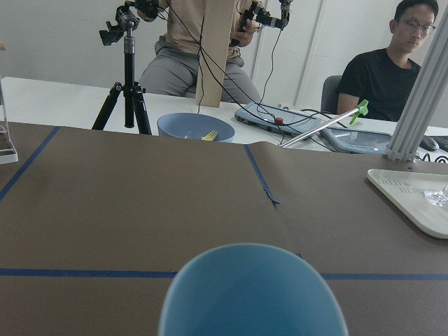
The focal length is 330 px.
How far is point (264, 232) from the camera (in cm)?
47.1
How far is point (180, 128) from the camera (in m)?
0.869
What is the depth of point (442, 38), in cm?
67.7
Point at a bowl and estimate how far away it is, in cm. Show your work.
Position in the image: (175, 125)
Opposite edges: (157, 122), (234, 130)
Apparent size = √((234 - 157)² + (130 - 122)²) = 77 px
Actual size ≈ 19.5 cm
Depth = focal length · actual size / apparent size = 330 · 19.5 / 77 = 83.6 cm
